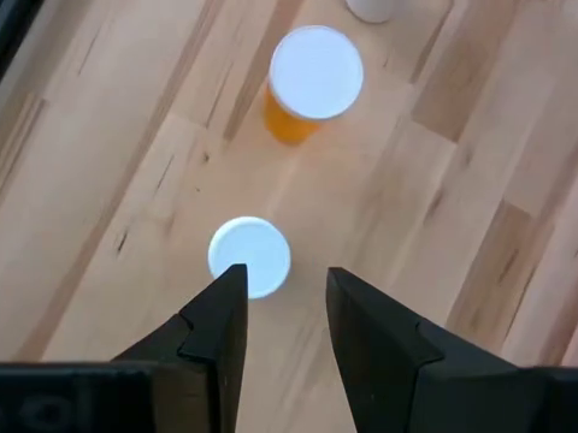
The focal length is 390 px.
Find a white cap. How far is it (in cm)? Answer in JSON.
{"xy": [249, 242], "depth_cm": 17.3}
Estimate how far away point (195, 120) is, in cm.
24.2
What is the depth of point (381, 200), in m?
0.253
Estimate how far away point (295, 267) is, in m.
0.246
